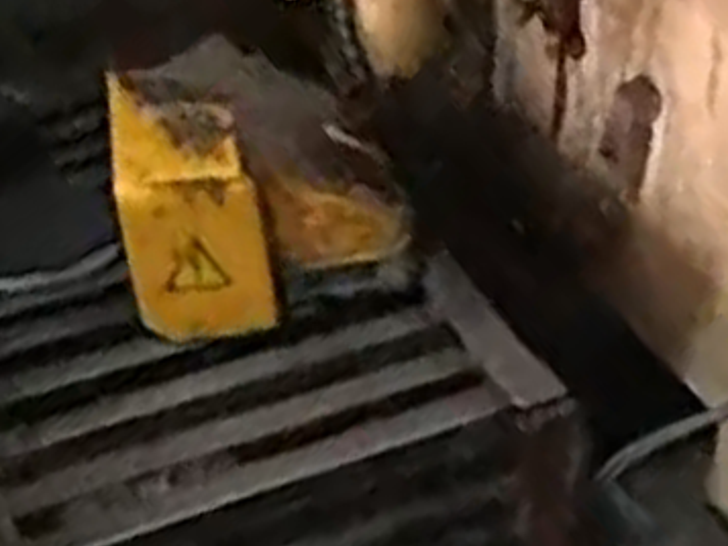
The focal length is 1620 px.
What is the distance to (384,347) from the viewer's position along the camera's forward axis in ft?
4.199

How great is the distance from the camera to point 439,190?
139.2 cm

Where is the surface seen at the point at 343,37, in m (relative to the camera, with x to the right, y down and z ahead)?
(-0.016, -0.190, 1.316)

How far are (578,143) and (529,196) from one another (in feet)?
0.213

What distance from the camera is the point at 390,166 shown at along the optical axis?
132.9cm

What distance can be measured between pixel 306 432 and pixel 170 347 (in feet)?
0.438

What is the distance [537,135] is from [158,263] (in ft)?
1.303

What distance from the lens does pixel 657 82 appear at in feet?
4.364

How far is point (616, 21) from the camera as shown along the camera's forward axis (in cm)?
135.8

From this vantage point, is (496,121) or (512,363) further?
(496,121)

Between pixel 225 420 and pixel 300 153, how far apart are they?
0.750 feet

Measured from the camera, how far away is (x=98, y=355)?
1.269 m

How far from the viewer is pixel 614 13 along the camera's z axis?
1.358 meters

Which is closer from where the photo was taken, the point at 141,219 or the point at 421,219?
the point at 141,219

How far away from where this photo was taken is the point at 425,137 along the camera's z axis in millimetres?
1383

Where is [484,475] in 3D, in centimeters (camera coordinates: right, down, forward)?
(10.6, 17.8, 141.6)

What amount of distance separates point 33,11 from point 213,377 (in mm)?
474

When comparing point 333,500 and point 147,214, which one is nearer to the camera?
point 147,214

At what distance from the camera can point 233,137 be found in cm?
119.1

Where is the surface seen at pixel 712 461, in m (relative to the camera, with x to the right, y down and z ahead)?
(0.297, 0.161, 1.376)

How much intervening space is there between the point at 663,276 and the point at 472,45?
257 mm
